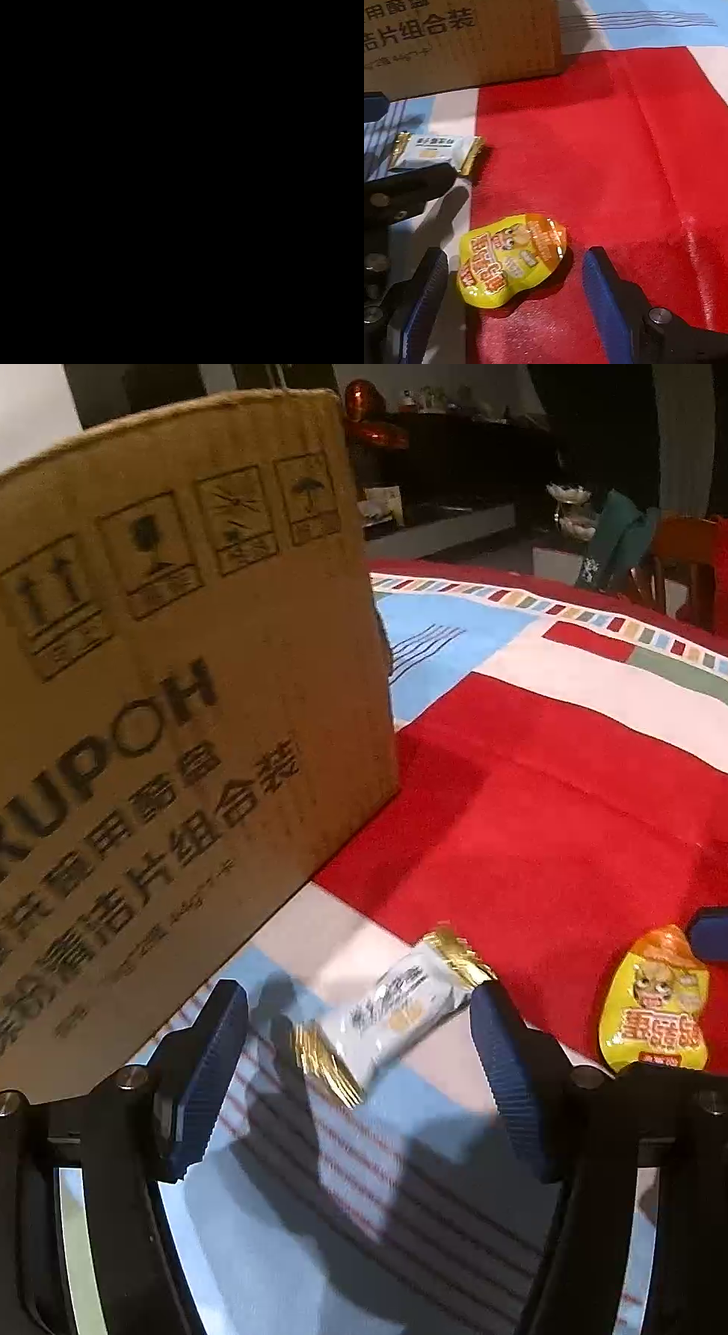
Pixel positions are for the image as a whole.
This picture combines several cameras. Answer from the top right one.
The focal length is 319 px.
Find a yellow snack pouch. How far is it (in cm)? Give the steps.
Pixel: (510, 259)
Edge pixels: (458, 278), (567, 238)
Size in the image = sqrt((567 - 458)**2 + (278 - 238)**2) = 116 px
True size ~ 4.5 cm
Depth = focal length * true size / size in the image = 319 * 4.5 / 116 = 12.4 cm
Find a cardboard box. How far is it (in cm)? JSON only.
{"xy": [407, 3], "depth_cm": 14.9}
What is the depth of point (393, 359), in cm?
6.5
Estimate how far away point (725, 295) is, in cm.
10.4
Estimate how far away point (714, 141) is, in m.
0.151
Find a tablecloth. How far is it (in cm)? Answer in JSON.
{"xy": [691, 132], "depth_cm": 15.7}
